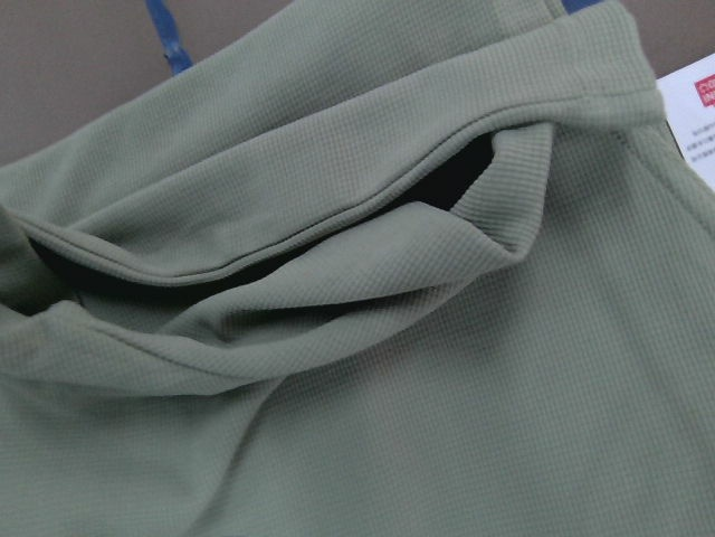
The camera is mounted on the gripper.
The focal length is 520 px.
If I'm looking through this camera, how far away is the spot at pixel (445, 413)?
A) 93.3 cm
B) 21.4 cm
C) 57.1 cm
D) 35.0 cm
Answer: B)
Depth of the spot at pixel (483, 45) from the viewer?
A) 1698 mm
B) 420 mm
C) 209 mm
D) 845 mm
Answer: C)
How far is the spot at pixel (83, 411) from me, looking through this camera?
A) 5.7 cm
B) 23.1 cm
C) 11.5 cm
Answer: B)
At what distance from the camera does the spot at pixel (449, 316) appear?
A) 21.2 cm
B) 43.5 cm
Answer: A)
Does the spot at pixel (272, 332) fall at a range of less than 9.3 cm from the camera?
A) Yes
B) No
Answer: B)
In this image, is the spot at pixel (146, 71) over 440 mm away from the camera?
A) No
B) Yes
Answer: A)
